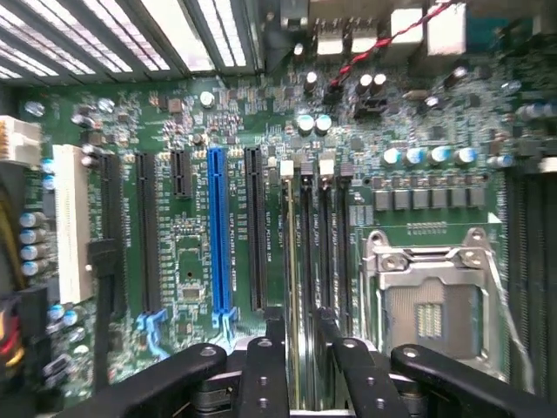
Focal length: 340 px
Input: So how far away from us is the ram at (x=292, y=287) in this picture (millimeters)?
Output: The ram at (x=292, y=287) sits about 194 mm away.
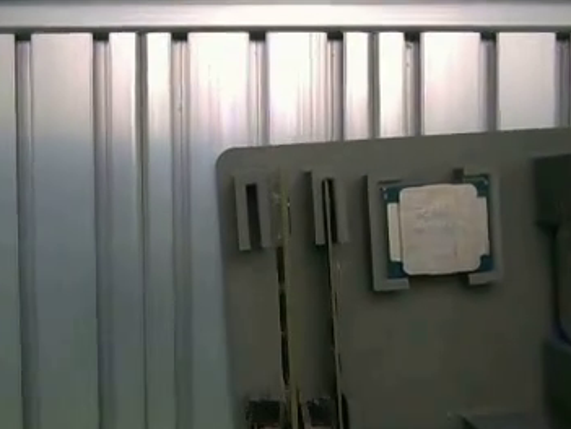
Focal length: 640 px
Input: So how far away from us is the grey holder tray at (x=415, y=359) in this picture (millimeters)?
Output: The grey holder tray at (x=415, y=359) sits about 329 mm away.
